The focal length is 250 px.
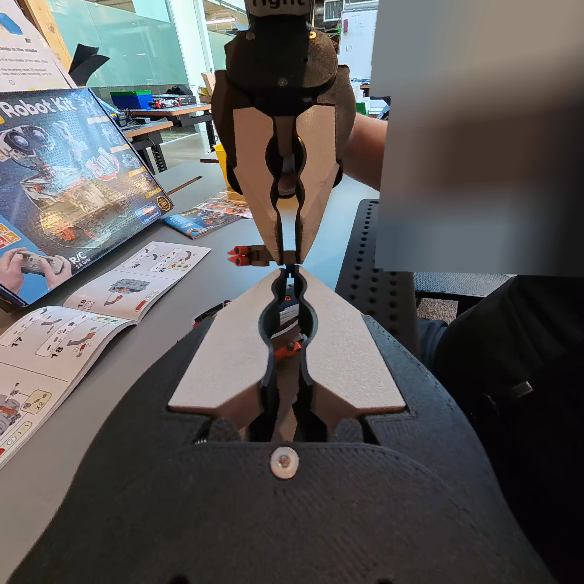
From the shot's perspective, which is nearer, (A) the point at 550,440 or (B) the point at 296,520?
(B) the point at 296,520

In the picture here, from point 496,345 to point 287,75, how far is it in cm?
30.7

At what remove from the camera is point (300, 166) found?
167mm

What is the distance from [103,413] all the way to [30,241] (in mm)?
262

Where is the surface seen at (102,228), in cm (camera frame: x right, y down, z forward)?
(-30.7, -10.3, 39.6)

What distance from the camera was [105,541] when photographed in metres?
0.041

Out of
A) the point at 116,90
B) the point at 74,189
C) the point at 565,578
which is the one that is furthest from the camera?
the point at 116,90

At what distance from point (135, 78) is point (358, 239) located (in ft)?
19.161

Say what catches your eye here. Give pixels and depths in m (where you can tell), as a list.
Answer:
- blue kit box (63, 189): 0.359 m
- blue pin (289, 271)

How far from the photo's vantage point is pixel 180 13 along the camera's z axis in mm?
4762

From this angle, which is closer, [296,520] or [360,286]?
[296,520]

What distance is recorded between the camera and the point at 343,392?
0.068 meters

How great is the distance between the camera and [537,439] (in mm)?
198

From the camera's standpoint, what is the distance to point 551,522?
18.4 centimetres

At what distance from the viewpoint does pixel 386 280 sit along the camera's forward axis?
32.4 centimetres

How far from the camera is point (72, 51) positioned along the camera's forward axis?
128.35 inches

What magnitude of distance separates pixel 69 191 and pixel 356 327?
1.569 feet

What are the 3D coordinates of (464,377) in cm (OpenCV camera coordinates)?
(19.3, 9.6, 27.5)
